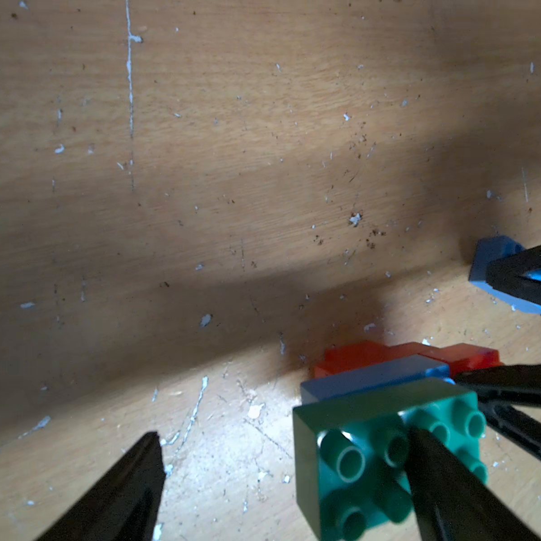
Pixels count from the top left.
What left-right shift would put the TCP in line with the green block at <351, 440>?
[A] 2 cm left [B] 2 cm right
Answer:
[B]
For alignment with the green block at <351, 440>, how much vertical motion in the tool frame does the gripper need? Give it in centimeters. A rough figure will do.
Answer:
1 cm up
